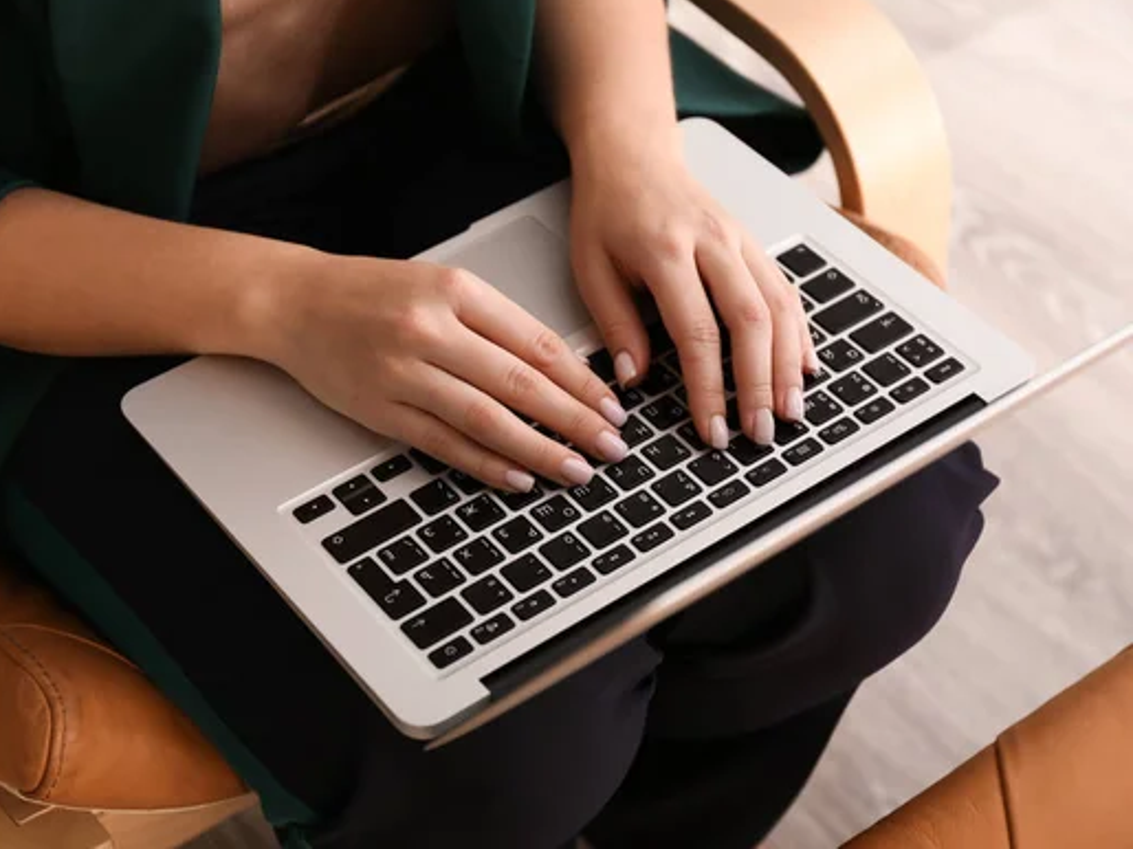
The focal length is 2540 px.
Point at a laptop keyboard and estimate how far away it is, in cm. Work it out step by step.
Position in the image: (628, 502)
Edges: (364, 588), (938, 344)
Span in the image = sqrt((938 - 364)^2 + (588 - 344)^2) = 624 px
Real span ≈ 24.8 cm
Distance from the camera = focal length * real span / span in the image = 2540 * 24.8 / 624 = 100.9 cm
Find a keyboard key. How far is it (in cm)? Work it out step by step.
Position in the image: (370, 531)
Edges: (326, 550), (416, 511)
Span in the image = sqrt((416 - 326)^2 + (550 - 511)^2) = 98 px
Real span ≈ 3.9 cm
Distance from the camera = focal length * real span / span in the image = 2540 * 3.9 / 98 = 101.1 cm
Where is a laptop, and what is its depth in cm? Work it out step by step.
Position in the image: (617, 535)
Edges: (256, 561), (1083, 359)
Span in the image = sqrt((1083 - 256)^2 + (561 - 359)^2) = 851 px
Real span ≈ 33.9 cm
Distance from the camera = focal length * real span / span in the image = 2540 * 33.9 / 851 = 101.2 cm
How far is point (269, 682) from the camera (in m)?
1.04
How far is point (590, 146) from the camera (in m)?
1.14
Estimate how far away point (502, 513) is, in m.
1.01
